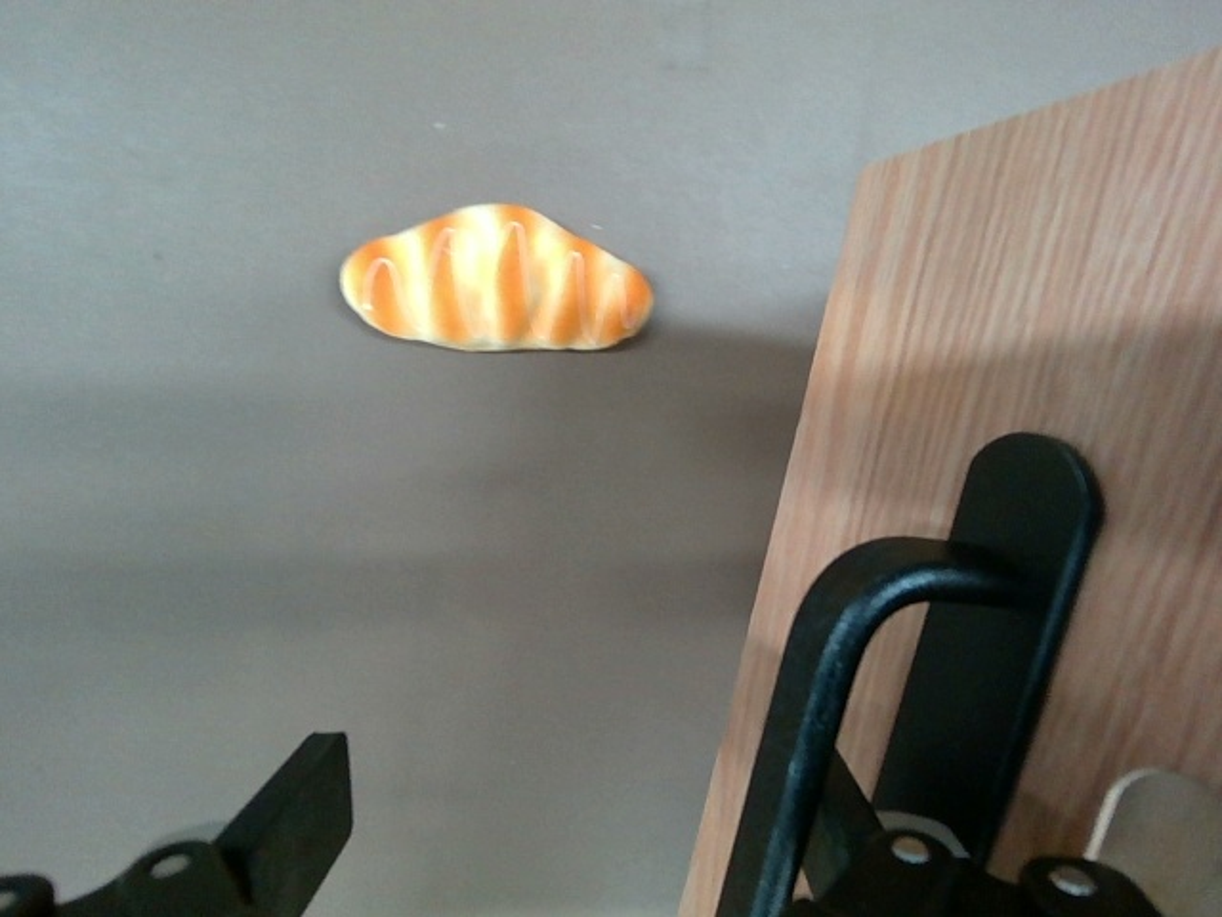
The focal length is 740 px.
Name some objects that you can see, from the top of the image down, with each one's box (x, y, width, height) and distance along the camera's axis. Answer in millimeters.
1. wooden board with handle: [682, 50, 540, 867], 140 mm
2. toy bread loaf: [340, 204, 313, 148], 310 mm

